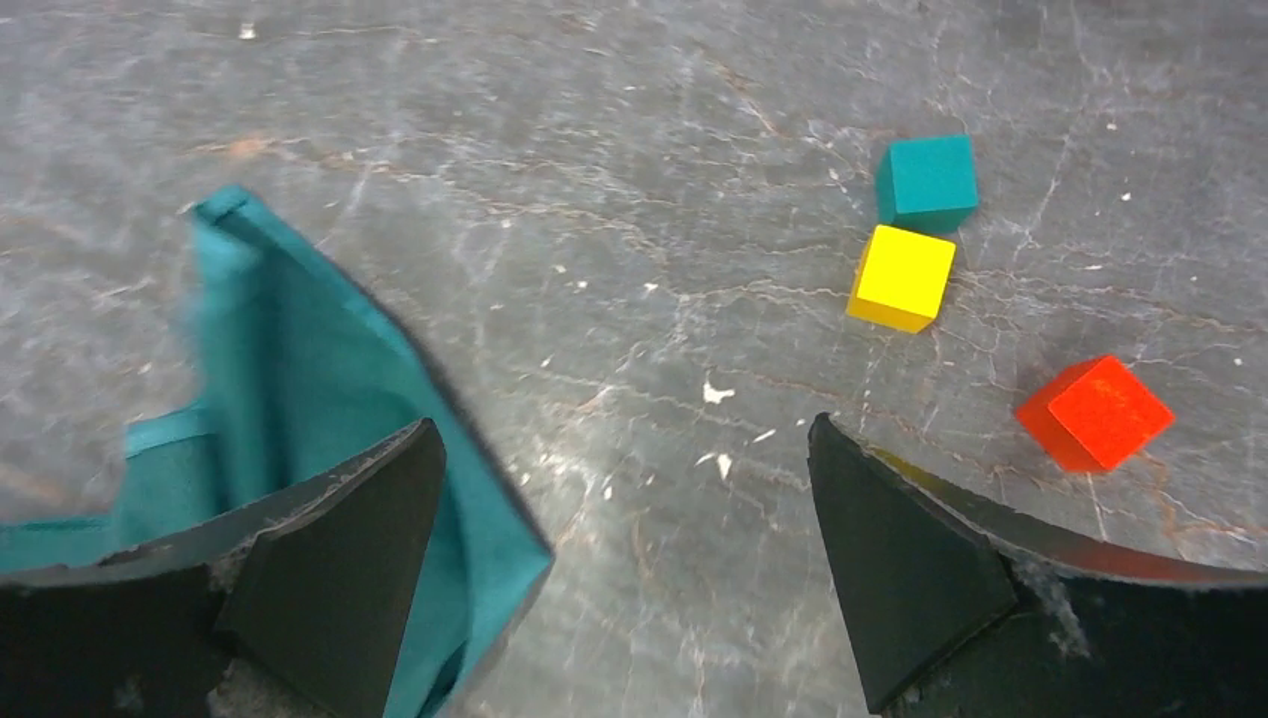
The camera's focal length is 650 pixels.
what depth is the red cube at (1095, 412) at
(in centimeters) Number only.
18.6
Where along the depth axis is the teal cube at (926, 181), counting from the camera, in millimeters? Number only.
205
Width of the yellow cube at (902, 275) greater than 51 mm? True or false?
false
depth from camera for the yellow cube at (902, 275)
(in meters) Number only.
0.201
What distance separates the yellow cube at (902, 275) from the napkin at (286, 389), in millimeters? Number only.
230
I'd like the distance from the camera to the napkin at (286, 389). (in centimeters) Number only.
25.4
